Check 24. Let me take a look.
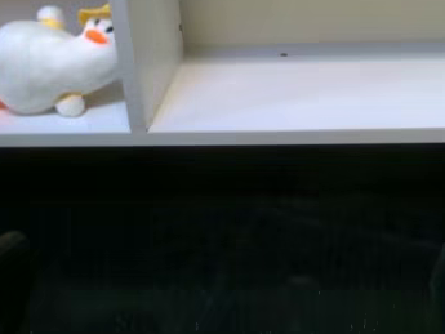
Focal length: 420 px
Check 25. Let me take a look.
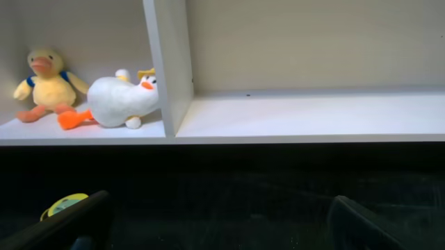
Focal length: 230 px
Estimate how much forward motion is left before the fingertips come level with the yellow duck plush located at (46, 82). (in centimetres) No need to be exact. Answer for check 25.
31
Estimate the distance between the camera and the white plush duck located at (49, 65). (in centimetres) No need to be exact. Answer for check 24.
32
